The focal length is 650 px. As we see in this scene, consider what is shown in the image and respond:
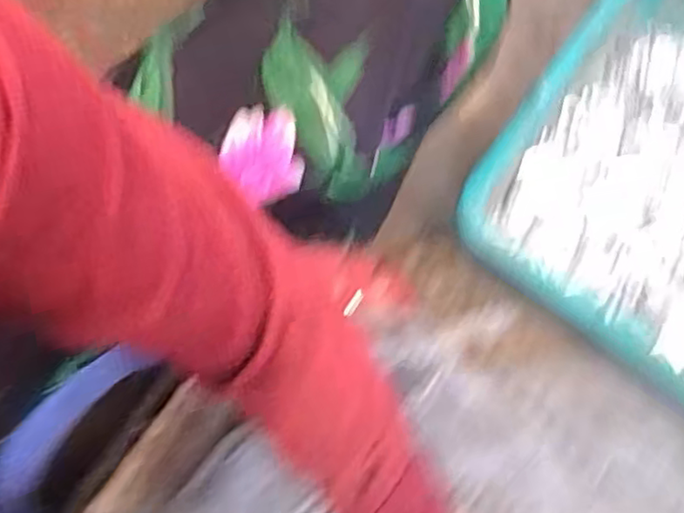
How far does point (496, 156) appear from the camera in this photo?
1.734 feet

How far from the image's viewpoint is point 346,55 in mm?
324

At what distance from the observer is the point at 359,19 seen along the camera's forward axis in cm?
32.1

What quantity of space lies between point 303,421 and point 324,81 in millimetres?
179

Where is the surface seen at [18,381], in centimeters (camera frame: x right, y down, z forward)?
(-18.6, 6.8, 43.8)

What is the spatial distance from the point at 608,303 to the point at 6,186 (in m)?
0.474

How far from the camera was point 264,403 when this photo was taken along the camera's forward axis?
36.9 cm

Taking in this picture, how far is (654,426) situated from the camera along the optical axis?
0.471 metres

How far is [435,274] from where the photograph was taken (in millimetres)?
617

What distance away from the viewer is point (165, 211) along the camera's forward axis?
0.237m

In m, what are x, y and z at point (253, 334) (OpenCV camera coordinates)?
(-0.039, 0.034, 0.328)

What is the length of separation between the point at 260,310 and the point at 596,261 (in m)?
0.337

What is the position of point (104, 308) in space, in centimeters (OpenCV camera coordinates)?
(-8.0, 1.5, 24.8)

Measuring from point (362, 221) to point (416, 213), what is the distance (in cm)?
18.0

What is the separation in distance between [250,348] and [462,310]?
29.7 cm

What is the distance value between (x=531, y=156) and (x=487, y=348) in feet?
0.576

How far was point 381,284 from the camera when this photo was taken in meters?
0.605

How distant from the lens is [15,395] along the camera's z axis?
0.444m
